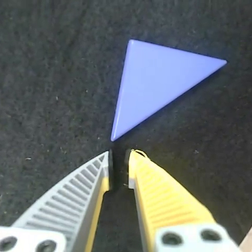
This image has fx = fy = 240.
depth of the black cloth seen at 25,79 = 0.115 metres
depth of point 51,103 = 0.118 metres
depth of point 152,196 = 0.095 metres
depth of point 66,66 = 0.116 metres
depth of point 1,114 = 0.117 metres
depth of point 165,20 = 0.116 metres
